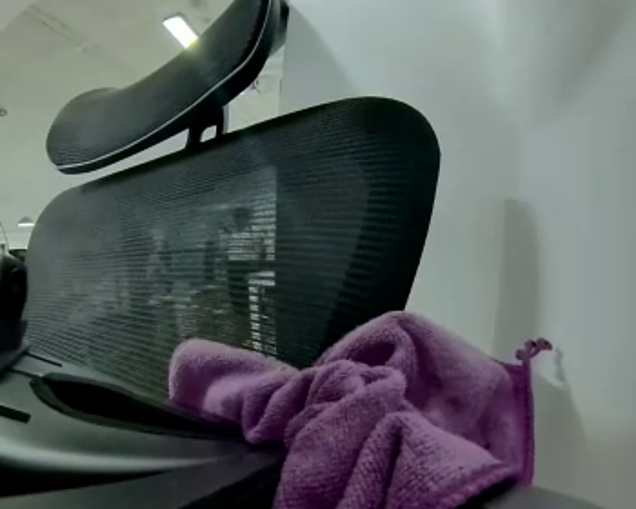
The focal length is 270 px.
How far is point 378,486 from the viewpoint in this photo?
0.061 m

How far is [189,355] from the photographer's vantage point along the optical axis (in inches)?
4.98

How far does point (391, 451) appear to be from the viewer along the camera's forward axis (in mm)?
68

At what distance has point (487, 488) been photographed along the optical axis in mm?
47

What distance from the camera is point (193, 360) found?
12.5 cm
